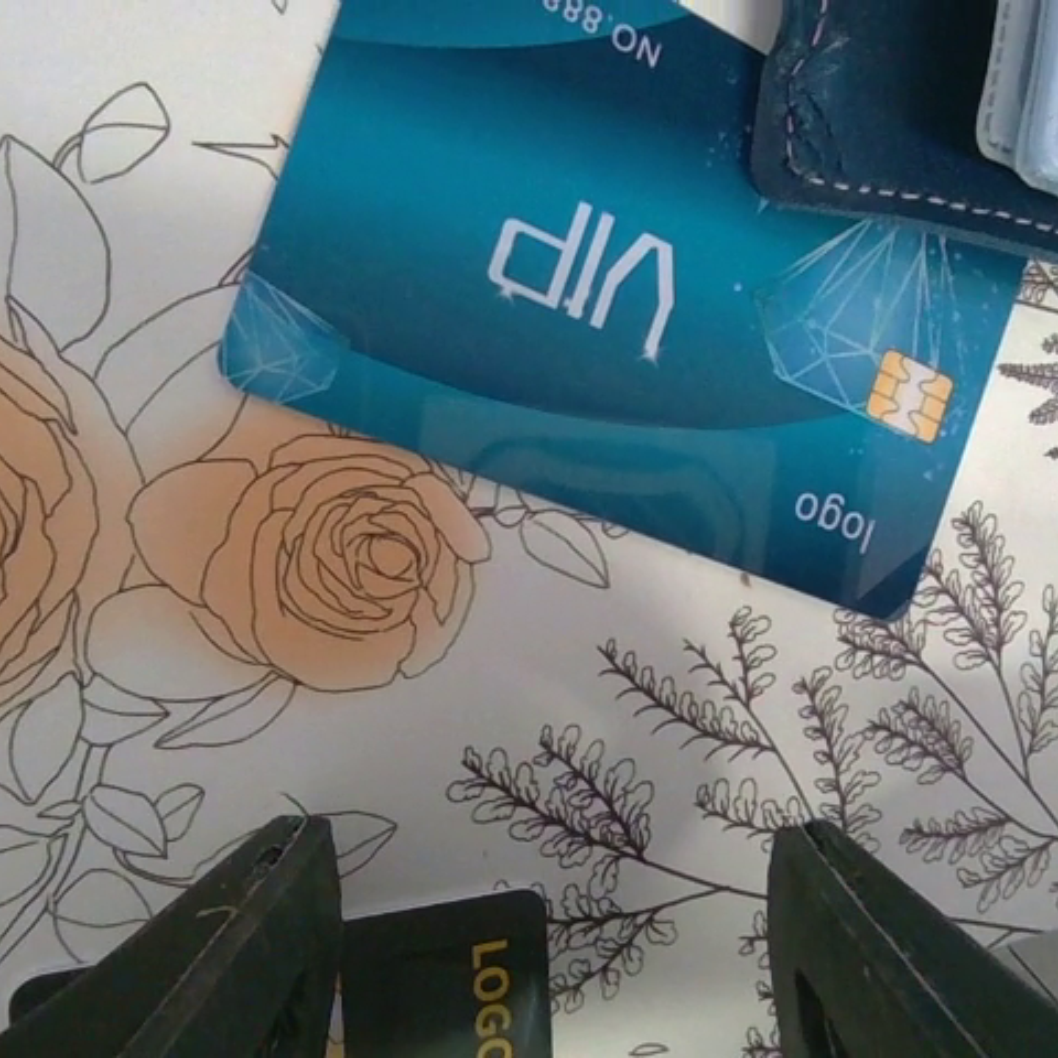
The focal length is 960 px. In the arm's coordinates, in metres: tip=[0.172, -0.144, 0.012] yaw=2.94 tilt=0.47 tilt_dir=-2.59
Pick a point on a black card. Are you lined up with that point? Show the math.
Black card: pixel (448, 959)
Going straight down, the gripper lands at: (523, 827)
Error right in the picture ≈ -0.009 m
Error up in the picture ≈ -0.013 m
Picture right, in the arm's axes = (cos(yaw), sin(yaw)) = (cos(2.94), sin(2.94)) = (-0.980, 0.200)
Picture up, in the arm's axes = (-sin(yaw), cos(yaw)) = (-0.200, -0.980)
Move = error right × picture right + error up × picture up = -0.009 × (-0.980, 0.200) + (-0.013) × (-0.200, -0.980) = (0.011, 0.011) m
Goal = tip + move = (0.172, -0.144) + (0.011, 0.011) = (0.183, -0.133) m
Length of the move = √(0.011² + 0.011²) = 0.016 m
Lined up (within 0.02 m)? 0.016 < 0.02, so yes
